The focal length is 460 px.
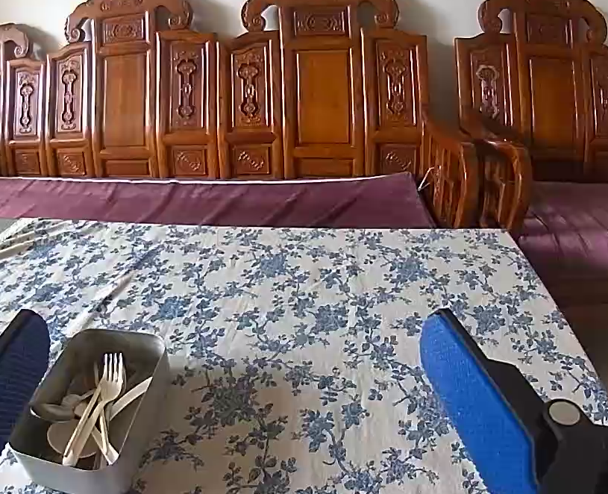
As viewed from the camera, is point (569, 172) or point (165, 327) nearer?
point (165, 327)

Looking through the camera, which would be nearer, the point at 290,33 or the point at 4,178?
the point at 290,33

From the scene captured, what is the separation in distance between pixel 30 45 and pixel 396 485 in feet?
6.30

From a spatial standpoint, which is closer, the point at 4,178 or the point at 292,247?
the point at 292,247

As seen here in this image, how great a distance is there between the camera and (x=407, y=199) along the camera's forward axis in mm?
1296

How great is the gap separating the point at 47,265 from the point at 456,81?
4.469 feet

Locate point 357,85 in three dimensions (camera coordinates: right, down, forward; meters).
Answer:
(0.185, -0.519, 1.430)

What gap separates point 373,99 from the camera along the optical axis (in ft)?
4.72

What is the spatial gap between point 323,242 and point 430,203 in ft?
1.86

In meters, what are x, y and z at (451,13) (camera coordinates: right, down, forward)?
(0.534, -0.773, 1.373)

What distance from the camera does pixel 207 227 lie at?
0.91 meters

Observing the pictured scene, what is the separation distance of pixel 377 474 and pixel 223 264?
471 mm

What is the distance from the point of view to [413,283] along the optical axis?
0.72 metres

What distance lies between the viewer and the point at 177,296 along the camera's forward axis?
2.286ft

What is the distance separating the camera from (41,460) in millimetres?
339

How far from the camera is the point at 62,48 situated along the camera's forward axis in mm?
1479

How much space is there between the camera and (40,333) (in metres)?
0.10
